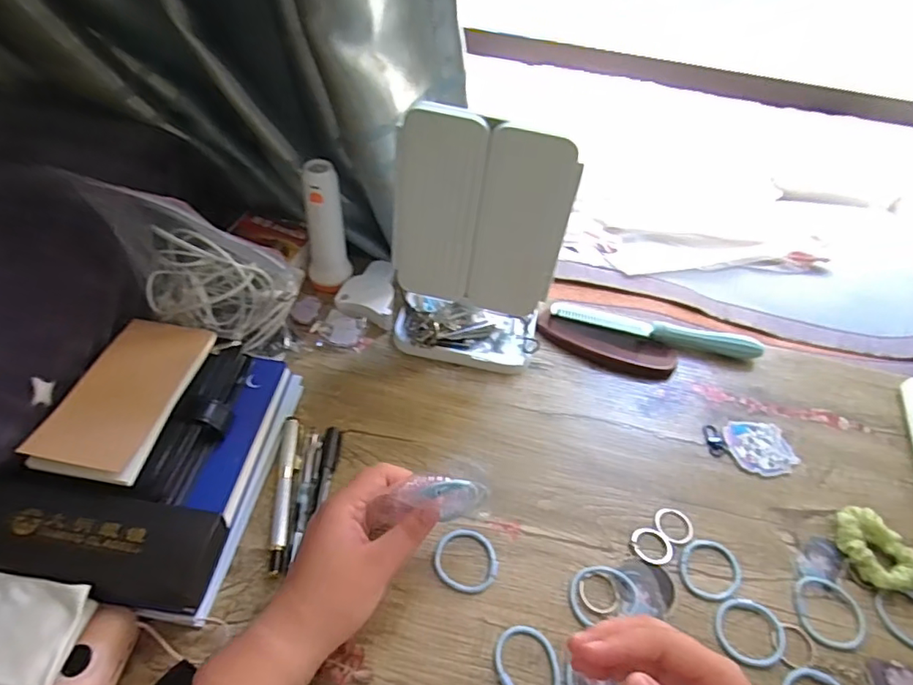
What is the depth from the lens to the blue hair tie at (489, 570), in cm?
42.3
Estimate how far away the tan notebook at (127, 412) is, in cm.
41.2
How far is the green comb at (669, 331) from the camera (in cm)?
59.6
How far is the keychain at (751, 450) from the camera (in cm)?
51.4
